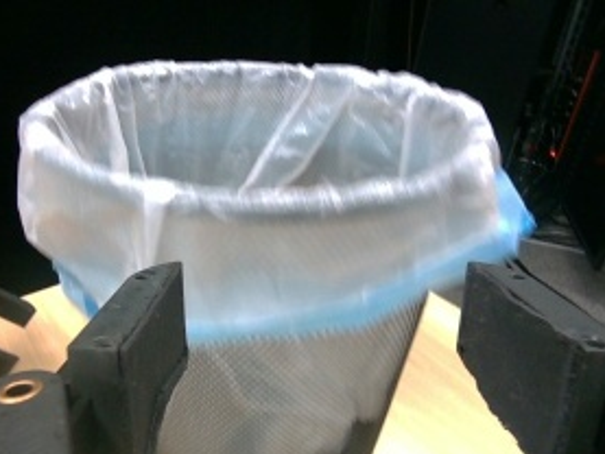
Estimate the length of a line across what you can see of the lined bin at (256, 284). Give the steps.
Actual size ≈ 27.9 cm
Edges: (195, 63), (384, 413)
Apparent size = √((384 - 195)² + (413 - 63)²) = 398 px
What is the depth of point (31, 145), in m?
0.195
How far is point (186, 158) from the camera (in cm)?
35.6
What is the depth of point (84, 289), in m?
0.199
